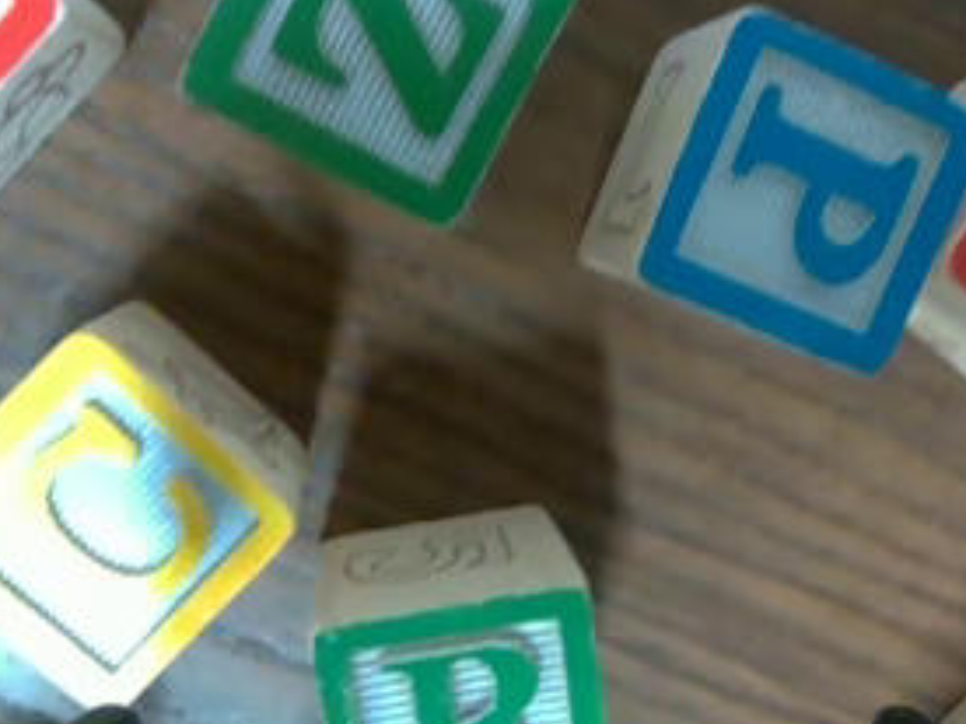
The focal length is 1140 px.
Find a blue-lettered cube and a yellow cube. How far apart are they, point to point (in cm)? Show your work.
Blue-lettered cube: pixel (799, 155), depth ≈ 11.5 cm
Yellow cube: pixel (99, 522), depth ≈ 11.3 cm
Difference across the image ≈ 7.9 cm
Depth difference = 11.5 − 11.3 = 0.2 cm
Straight-line distance = √(difference across the image² + depth difference²) = √(7.9² + 0.2²) = 7.9 cm
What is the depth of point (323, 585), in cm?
13.0
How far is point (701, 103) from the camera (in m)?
0.114
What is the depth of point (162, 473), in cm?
11.3
